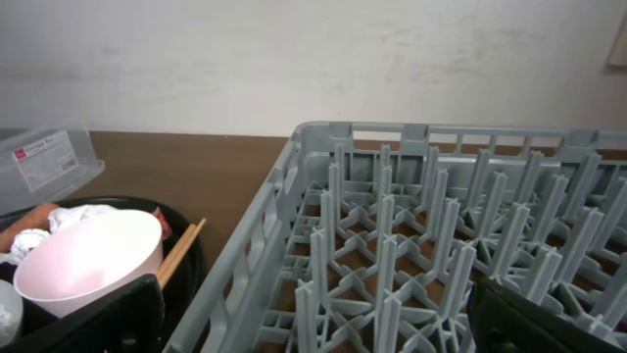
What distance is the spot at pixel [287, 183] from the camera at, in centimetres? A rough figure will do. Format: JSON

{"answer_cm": 35}

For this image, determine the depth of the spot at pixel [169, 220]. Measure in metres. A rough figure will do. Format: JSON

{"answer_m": 0.39}

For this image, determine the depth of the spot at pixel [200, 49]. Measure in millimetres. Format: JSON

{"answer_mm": 596}

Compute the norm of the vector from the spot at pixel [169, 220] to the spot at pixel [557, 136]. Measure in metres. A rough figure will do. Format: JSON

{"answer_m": 0.48}

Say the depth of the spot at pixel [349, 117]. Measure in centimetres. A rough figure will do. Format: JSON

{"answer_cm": 61}

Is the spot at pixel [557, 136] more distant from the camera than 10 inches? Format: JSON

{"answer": true}

